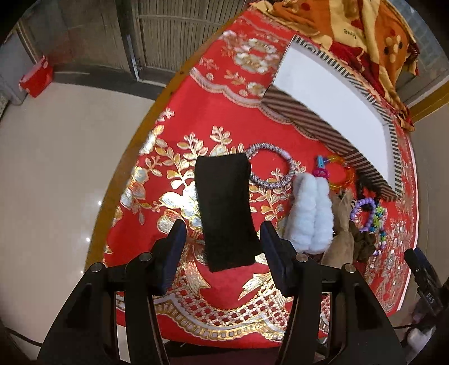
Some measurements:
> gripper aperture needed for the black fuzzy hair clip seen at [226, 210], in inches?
1.7 in
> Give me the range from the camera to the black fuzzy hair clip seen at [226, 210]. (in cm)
14.7 cm
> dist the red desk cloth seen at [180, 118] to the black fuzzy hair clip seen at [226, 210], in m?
0.109 m
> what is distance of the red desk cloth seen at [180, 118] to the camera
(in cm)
17.3 cm
